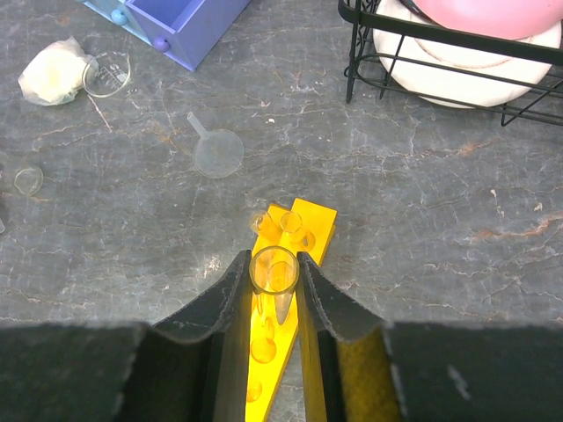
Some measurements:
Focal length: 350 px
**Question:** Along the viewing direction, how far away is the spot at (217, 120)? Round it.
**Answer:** about 43 centimeters

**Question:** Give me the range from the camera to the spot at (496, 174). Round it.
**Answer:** about 38 centimeters

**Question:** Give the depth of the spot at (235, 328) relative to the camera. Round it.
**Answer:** about 9 centimeters

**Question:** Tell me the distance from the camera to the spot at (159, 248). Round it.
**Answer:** about 40 centimeters

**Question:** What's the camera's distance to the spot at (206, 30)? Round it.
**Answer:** about 42 centimeters

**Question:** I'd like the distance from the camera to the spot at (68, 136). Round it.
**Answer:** about 45 centimeters

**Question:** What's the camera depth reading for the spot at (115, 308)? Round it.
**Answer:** about 39 centimeters

